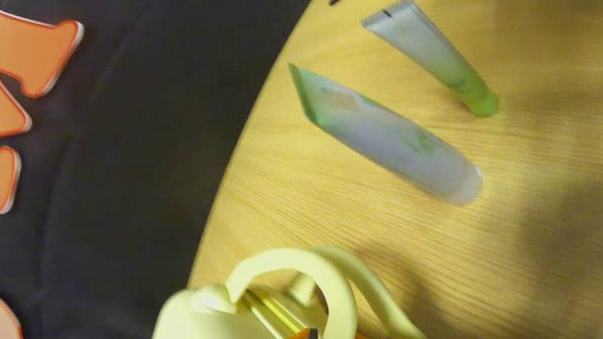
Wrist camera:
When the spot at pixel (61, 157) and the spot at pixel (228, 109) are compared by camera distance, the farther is the spot at pixel (228, 109).
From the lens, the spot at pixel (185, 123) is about 60.6 cm away.
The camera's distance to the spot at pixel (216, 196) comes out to 68.1 cm.
